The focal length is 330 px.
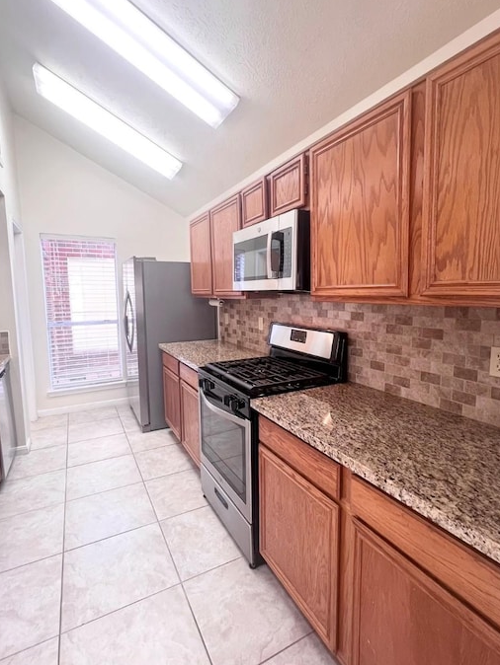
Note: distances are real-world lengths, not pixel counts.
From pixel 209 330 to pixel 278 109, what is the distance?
2.11 m

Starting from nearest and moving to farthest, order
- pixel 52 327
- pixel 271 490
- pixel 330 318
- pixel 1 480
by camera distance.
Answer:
pixel 271 490 → pixel 330 318 → pixel 1 480 → pixel 52 327

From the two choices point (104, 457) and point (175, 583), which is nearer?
point (175, 583)

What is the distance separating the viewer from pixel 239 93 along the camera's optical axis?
197 cm

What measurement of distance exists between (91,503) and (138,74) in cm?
285

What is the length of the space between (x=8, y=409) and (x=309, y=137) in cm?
312

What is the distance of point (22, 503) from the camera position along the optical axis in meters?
2.35

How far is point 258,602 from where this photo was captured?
1562 millimetres

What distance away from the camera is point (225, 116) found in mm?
2183

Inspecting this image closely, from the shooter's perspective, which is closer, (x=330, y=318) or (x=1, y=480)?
(x=330, y=318)

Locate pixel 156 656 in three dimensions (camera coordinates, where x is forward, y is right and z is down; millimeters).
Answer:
(1342, -364, 1272)

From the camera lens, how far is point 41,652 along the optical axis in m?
1.38

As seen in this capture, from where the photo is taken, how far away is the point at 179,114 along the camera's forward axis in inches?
93.2

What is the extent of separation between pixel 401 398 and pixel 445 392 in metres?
0.21

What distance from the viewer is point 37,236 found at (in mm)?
3709

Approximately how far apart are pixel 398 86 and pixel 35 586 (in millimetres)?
3014

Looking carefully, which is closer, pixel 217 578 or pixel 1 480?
pixel 217 578

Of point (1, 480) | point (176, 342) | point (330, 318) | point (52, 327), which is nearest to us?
point (330, 318)

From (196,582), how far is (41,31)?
330 centimetres

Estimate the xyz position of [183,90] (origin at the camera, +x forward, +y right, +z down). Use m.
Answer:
(2.07, -0.41, -1.51)

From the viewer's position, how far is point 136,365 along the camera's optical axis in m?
3.39

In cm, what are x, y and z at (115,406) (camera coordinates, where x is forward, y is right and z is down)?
(429, -170, 93)

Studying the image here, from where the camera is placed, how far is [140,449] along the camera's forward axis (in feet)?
10.2
